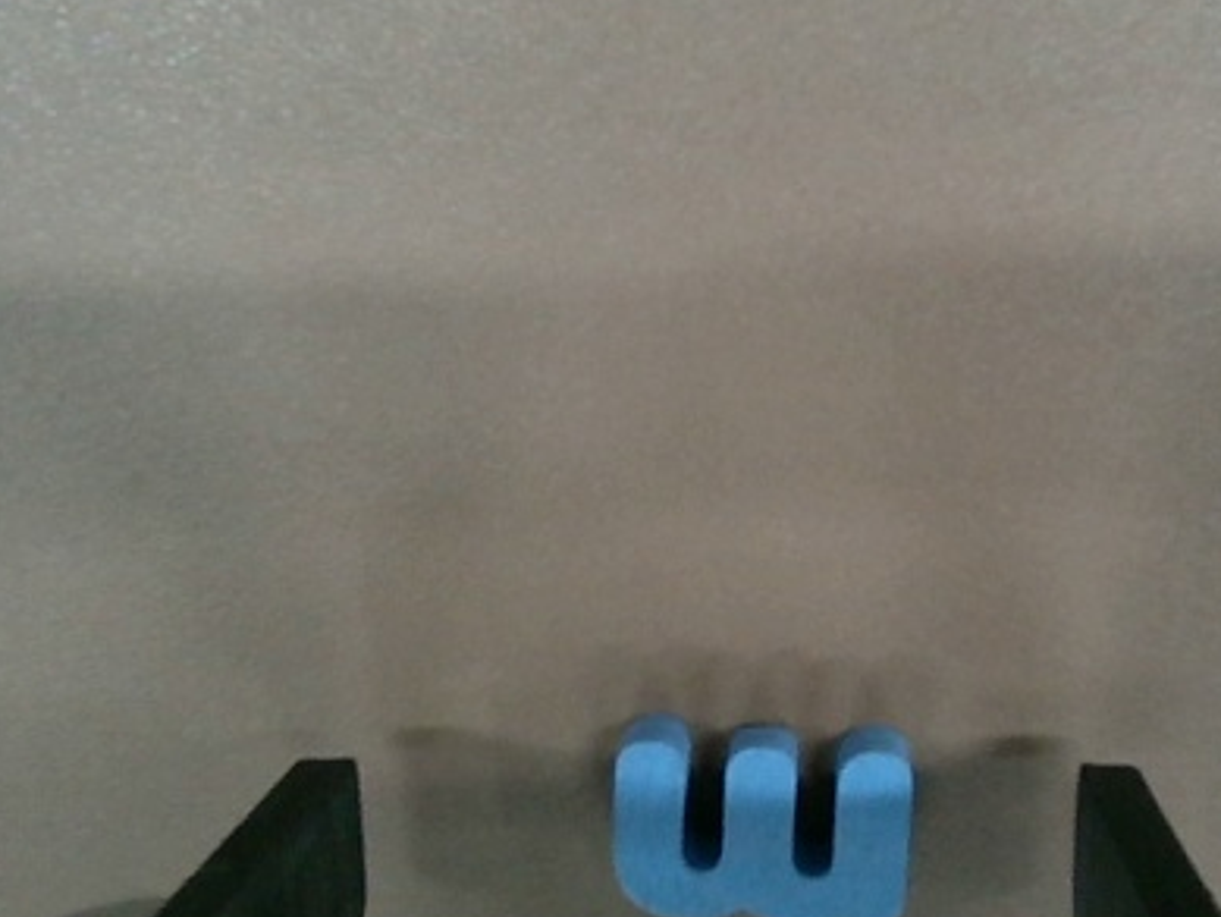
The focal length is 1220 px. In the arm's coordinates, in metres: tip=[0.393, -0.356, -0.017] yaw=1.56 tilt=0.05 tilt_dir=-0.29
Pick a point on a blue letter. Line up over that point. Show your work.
Blue letter: at (761, 827)
Going straight down, the gripper lands at: (718, 834)
Offset right in the image ~ 0.007 m
Offset up in the image ~ 0.010 m
Image right, in the arm's axes = (cos(yaw), sin(yaw)) = (cos(1.56), sin(1.56)) = (0.011, 1.000)
Image up, in the arm's axes = (-sin(yaw), cos(yaw)) = (-1.000, 0.011)
Move = offset right * image right + offset up * image up = 0.007 * (0.011, 1.000) + 0.010 * (-1.000, 0.011) = (-0.010, 0.007) m
Target = tip + move = (0.393, -0.356) + (-0.010, 0.007) = (0.383, -0.349) m
Length of the move = sqrt((-0.010)**2 + 0.007**2) = 0.012 m
Lined up before moving (within 0.02 m)? 0.012 < 0.02, so yes
